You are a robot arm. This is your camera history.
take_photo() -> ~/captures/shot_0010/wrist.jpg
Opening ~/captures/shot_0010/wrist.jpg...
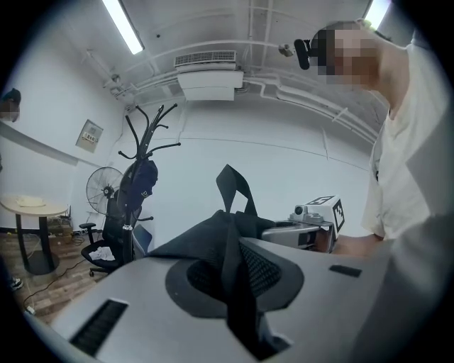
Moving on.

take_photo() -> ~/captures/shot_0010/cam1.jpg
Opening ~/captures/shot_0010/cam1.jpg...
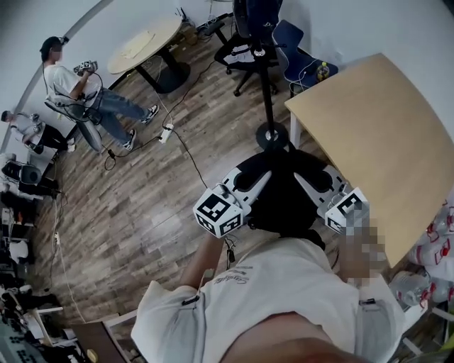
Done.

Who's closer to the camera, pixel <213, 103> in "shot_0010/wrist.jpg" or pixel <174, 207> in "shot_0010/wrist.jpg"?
Pixel <174, 207> in "shot_0010/wrist.jpg".
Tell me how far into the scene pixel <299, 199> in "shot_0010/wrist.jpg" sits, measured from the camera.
4.5 ft.
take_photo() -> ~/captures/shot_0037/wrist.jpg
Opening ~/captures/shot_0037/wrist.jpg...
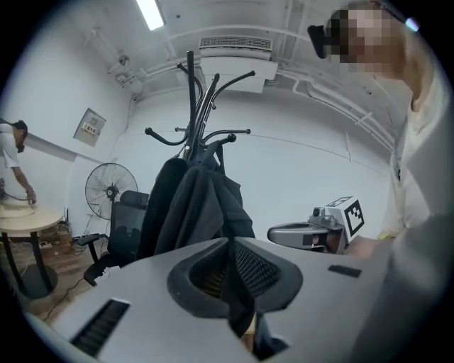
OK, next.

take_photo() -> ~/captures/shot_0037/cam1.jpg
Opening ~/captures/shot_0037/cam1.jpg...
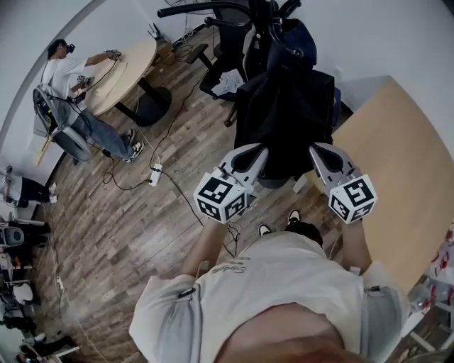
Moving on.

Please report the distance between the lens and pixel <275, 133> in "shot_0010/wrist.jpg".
5.0 ft.
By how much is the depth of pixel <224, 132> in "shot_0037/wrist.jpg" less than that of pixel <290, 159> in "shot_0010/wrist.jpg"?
3.6 ft.
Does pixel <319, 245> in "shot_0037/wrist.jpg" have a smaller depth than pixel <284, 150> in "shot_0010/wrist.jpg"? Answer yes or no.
Yes.
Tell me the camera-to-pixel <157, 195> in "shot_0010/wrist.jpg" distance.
4.9 ft.
